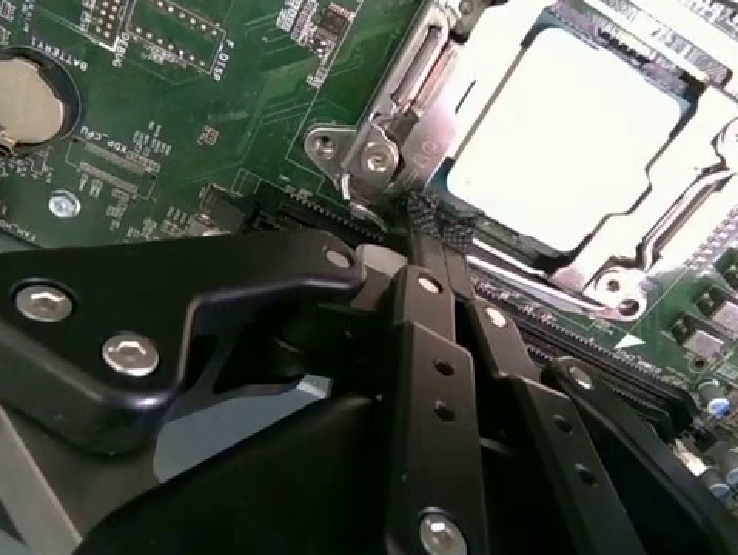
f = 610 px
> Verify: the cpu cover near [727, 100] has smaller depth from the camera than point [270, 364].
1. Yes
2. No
2. No
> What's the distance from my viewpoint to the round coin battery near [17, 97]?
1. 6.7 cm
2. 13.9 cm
2. 13.9 cm
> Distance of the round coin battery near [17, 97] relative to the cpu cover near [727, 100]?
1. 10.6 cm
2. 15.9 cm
2. 15.9 cm
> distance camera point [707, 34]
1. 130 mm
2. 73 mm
1. 130 mm
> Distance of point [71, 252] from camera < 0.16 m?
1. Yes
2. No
1. Yes
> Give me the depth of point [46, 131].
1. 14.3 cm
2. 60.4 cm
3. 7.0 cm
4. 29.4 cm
1. 14.3 cm
